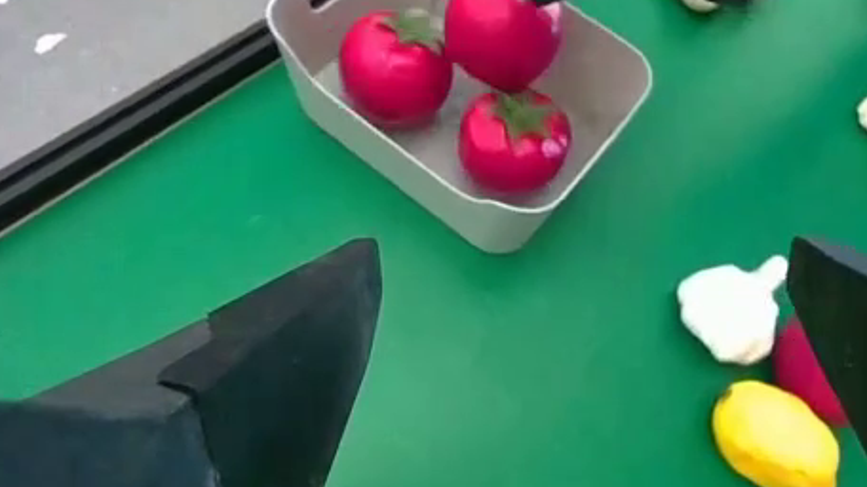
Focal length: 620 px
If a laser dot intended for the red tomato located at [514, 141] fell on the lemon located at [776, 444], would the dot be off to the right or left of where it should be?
Right

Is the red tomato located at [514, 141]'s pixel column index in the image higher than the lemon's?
No

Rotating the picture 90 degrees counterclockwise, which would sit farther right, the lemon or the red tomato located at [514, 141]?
The lemon

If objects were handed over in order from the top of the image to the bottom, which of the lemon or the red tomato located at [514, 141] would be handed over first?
The red tomato

